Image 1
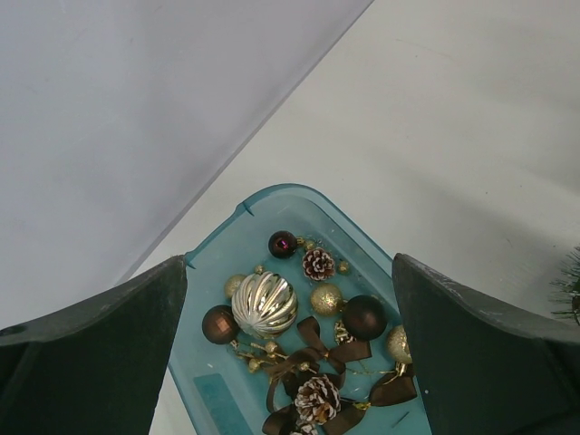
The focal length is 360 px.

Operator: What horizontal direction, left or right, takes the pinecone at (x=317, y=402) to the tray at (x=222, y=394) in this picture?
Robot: Left.
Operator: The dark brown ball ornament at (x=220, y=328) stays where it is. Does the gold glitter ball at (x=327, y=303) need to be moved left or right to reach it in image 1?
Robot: Left.
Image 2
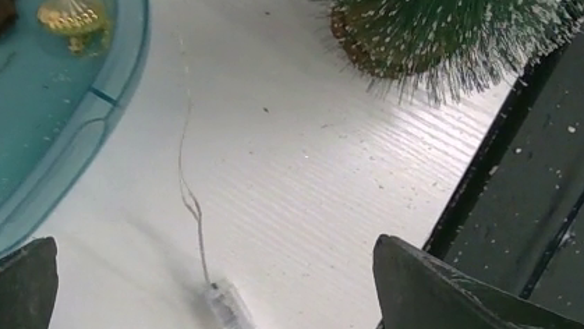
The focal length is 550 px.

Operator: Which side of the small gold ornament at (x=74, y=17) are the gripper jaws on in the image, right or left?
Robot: Right.
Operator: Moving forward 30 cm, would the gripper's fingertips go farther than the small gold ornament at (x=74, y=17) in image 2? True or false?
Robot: True.
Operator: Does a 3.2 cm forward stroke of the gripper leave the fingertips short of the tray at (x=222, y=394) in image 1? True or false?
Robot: False.
